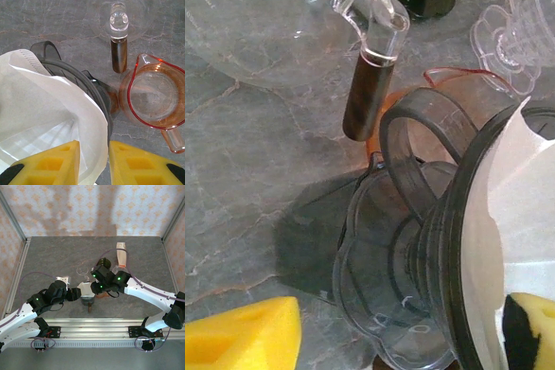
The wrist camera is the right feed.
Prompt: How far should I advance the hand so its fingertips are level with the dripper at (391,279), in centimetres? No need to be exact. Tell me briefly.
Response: The dripper at (391,279): 5 cm.

